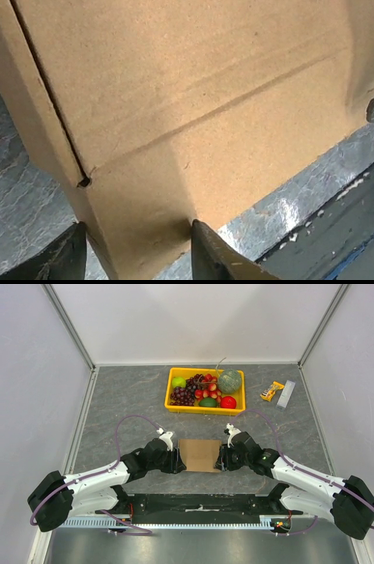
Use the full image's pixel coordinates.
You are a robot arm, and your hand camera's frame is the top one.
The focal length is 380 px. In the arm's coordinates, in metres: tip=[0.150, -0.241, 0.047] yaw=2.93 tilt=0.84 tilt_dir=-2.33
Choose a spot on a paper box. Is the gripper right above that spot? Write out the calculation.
Paper box: at (195, 68)
Going straight down, the gripper lands at: (137, 233)
Gap right in the picture ≈ 0.013 m
Gap up in the picture ≈ 0.062 m
Picture right, in the arm's axes = (cos(yaw), sin(yaw)) = (cos(2.93), sin(2.93)) = (-0.978, 0.210)
Picture up, in the arm's axes = (-sin(yaw), cos(yaw)) = (-0.210, -0.978)
Move = gap right × picture right + gap up × picture up = 0.013 × (-0.978, 0.210) + 0.062 × (-0.210, -0.978) = (-0.026, -0.058) m
Goal = tip + move = (0.150, -0.241) + (-0.026, -0.058) = (0.124, -0.299) m
Length of the move = √((-0.026)² + (-0.058)²) = 0.064 m
Lined up (within 0.02 m)? 0.064 ≥ 0.02, so no
